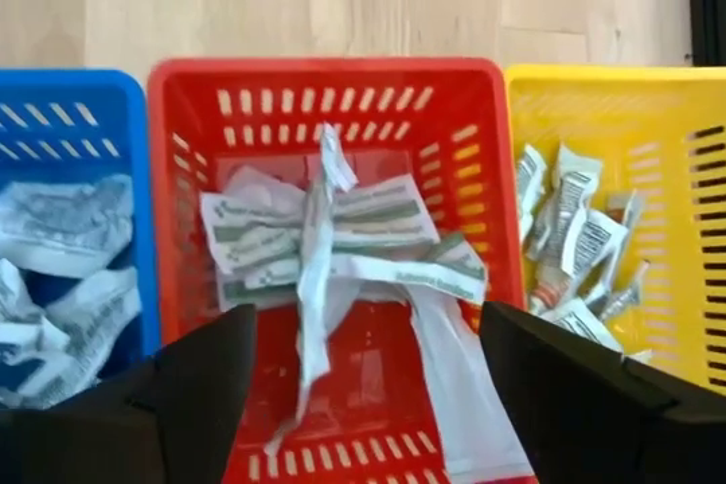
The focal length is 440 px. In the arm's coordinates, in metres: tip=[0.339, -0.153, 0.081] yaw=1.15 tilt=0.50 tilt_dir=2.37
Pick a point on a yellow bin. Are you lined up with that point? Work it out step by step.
Yellow bin: pixel (655, 120)
Where the gripper would land: (329, 311)
Offset right in the image ≈ 0.143 m
Offset up in the image ≈ 0.082 m
Image right, in the arm's axes = (cos(yaw), sin(yaw)) = (cos(1.15), sin(1.15)) = (0.408, 0.913)
Image up, in the arm's axes = (-sin(yaw), cos(yaw)) = (-0.913, 0.408)
Move = offset right × image right + offset up × image up = 0.143 × (0.408, 0.913) + 0.082 × (-0.913, 0.408) = (-0.017, 0.164) m
Target = tip + move = (0.339, -0.153) + (-0.017, 0.164) = (0.322, 0.011) m
Distance to move = √((-0.017)² + 0.164²) = 0.165 m
Lined up (within 0.02 m)? 0.165 ≥ 0.02, so no
